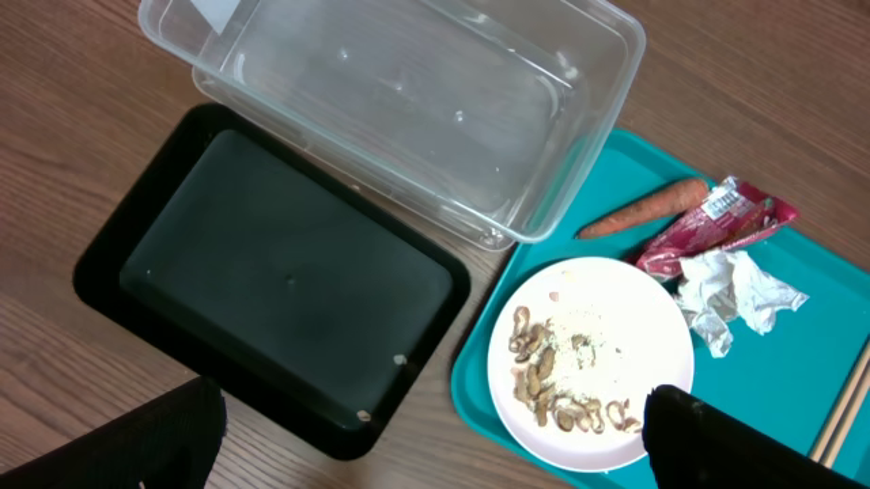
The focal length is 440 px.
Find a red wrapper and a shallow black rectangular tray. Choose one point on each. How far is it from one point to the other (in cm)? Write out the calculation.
Red wrapper: at (738, 218), depth ≈ 39.8 cm
Shallow black rectangular tray: at (246, 264), depth ≈ 38.0 cm
Difference across the image ≈ 44.1 cm
Depth difference = 39.8 - 38.0 = 1.8 cm
Distance = √(difference across the image² + depth difference²) = √(44.1² + 1.8²) = 44.1 cm
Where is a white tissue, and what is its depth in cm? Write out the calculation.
Pixel: (729, 291)
Edge pixels: (689, 324), (758, 268)
Size in the image = √((758 - 689)² + (324 - 268)²) = 89 px
True size ≈ 7.3 cm
Distance = focal length × true size / size in the image = 440 × 7.3 / 89 = 36.1 cm
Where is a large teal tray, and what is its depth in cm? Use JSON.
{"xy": [775, 382], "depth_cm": 42.1}
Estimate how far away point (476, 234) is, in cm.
39.7
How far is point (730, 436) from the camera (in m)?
0.070
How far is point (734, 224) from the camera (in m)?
0.397
